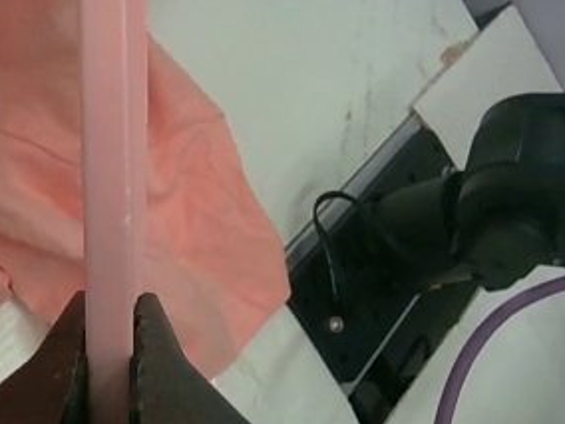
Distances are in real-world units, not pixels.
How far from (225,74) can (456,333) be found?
0.783ft

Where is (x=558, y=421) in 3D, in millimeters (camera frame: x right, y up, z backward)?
(200, -155, -607)

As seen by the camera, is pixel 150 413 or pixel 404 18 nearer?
pixel 150 413

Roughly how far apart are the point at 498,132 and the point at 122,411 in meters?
0.35

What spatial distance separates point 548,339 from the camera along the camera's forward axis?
2.054 feet

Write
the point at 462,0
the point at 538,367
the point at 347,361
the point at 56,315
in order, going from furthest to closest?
the point at 462,0 → the point at 538,367 → the point at 347,361 → the point at 56,315

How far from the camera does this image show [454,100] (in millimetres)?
612

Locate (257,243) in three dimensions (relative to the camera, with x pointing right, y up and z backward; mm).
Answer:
(-14, -17, -414)

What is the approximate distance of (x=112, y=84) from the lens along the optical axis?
10.0 centimetres

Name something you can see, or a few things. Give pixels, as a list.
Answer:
- thin pink hanger (112, 40)

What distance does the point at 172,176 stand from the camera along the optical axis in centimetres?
38.7

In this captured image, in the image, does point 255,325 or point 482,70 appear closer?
point 255,325

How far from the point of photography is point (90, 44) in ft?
0.32

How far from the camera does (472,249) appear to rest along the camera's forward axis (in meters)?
0.42

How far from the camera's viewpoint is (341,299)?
0.46 meters

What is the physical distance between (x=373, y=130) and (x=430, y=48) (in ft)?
0.38

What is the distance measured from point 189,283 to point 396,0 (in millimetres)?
327

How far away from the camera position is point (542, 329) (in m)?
0.62
